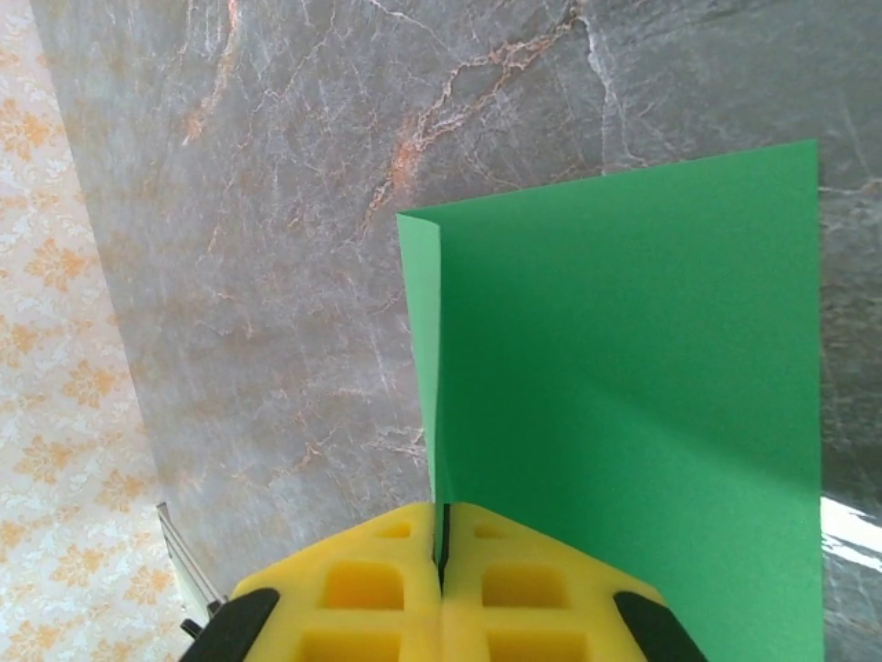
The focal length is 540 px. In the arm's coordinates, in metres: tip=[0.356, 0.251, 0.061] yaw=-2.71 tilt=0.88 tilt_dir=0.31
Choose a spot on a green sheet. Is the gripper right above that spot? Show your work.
Green sheet: pixel (616, 345)
Spot straight below the gripper: (574, 455)
Error right in the image ~ 0.005 m
Error up in the image ~ 0.026 m
Image right, in the arm's axes = (cos(yaw), sin(yaw)) = (cos(-2.71), sin(-2.71)) = (-0.908, -0.418)
Image up, in the arm's axes = (-sin(yaw), cos(yaw)) = (0.418, -0.908)
Move = error right * image right + error up * image up = 0.005 * (-0.908, -0.418) + 0.026 * (0.418, -0.908) = (0.006, -0.026) m
Goal = tip + move = (0.356, 0.251) + (0.006, -0.026) = (0.362, 0.225) m
Length of the move = sqrt(0.006**2 + (-0.026)**2) = 0.027 m
Lined up (within 0.02 m)? 0.027 >= 0.02, so no
